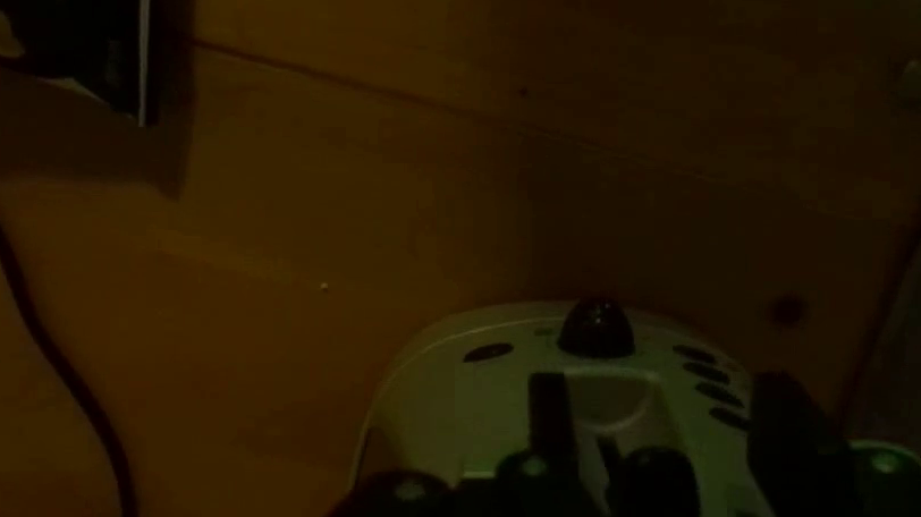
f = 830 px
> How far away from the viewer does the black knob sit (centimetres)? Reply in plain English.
I'd say 28.2 cm.
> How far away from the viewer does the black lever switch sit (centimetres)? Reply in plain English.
I'd say 20.3 cm.
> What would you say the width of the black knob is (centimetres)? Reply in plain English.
Just about 2.4 cm.
